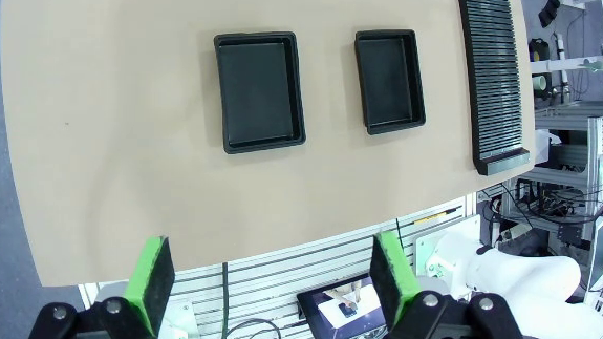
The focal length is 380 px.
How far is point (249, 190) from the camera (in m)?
0.64
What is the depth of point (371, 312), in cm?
78.1
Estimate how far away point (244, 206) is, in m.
0.64
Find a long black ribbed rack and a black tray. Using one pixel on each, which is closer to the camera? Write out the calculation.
Long black ribbed rack: at (498, 150), depth: about 78.7 cm
Black tray: at (263, 119), depth: about 63.8 cm
Comparison: 63.8 < 78.7
Closer to the camera: black tray
